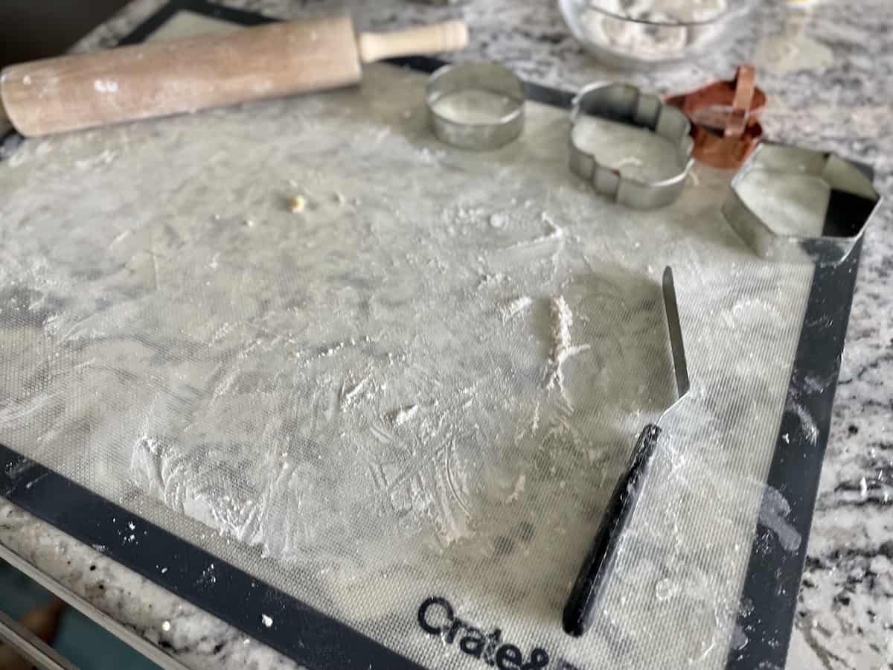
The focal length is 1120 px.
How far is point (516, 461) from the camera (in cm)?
63.4
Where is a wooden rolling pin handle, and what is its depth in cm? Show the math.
Pixel: (412, 41)
Edge pixels: (357, 48), (467, 33)
Span in pixels = √((467 - 357)² + (48 - 33)²) = 111 px
True span ≈ 8.2 cm
Distance from the camera = focal length · true span / span in pixels = 1120 · 8.2 / 111 = 82.7 cm
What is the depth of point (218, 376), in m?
0.673
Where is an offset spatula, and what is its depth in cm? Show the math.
Pixel: (624, 490)
Edge pixels: (576, 634), (670, 269)
Span in pixels = √((670 - 576)² + (634 - 269)²) = 377 px
True span ≈ 20.0 cm
Distance from the camera = focal length · true span / span in pixels = 1120 · 20.0 / 377 = 59.4 cm
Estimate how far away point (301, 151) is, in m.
0.799
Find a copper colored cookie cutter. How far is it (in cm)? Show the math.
Pixel: (724, 119)
Edge pixels: (713, 166), (740, 65)
Span in pixels = √((740 - 713)² + (166 - 65)²) = 105 px
True span ≈ 7.2 cm
Distance from the camera = focal length · true span / span in pixels = 1120 · 7.2 / 105 = 76.8 cm
